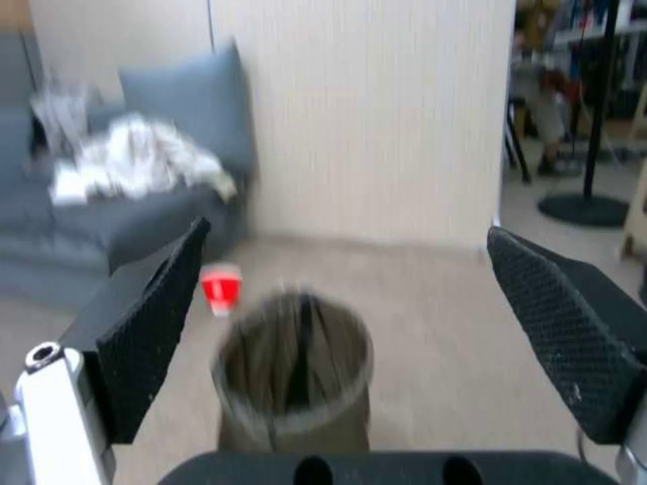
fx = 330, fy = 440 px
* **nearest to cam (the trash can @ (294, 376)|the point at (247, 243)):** trash can @ (294, 376)
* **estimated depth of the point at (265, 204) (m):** 1.65
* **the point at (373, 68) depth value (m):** 1.34
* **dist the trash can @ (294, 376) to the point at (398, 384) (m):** 0.29
